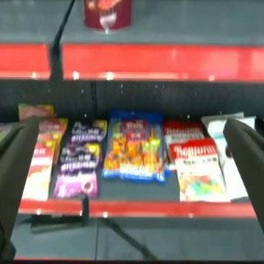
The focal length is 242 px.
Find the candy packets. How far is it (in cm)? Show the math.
Position in the image: (133, 147)
Edges: (107, 143), (163, 148)
Size in pixels = sqrt((163 - 107)^2 + (148 - 143)^2) = 56 px
Physical size: about 15.0 cm
Depth = focal length * physical size / size in pixels = 242 * 15.0 / 56 = 64.8 cm
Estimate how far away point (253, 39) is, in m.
0.277
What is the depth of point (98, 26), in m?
0.294
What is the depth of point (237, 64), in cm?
28.1
